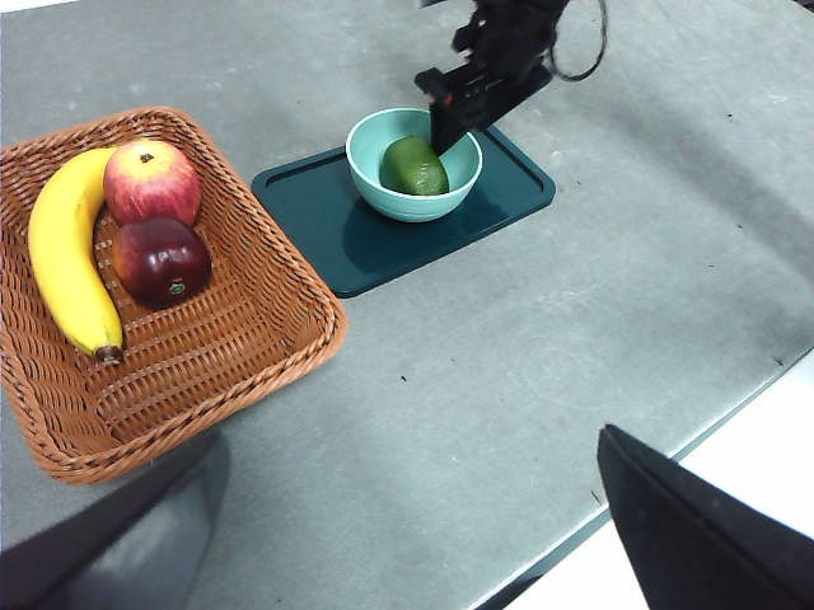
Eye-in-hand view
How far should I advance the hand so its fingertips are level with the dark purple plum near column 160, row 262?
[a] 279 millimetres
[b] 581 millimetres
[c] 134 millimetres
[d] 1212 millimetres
a
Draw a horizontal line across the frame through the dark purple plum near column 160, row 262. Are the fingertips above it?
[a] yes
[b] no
b
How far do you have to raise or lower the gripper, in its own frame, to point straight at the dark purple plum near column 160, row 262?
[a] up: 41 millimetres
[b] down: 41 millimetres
b
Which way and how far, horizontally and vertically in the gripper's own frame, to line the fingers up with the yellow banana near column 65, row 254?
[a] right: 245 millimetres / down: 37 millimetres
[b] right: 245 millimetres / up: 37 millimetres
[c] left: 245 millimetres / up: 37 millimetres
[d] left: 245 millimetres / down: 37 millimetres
d
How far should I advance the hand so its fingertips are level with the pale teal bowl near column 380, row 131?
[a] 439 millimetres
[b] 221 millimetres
a
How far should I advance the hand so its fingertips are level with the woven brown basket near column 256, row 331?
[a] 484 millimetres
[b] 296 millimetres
b
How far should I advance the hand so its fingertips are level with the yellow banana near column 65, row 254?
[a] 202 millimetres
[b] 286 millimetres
b
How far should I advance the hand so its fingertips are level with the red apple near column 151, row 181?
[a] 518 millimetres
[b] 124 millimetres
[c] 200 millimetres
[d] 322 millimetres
d
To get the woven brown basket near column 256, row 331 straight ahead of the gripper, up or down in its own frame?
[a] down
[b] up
a
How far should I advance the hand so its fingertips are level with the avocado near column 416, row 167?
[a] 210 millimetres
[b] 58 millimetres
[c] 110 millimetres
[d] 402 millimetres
d
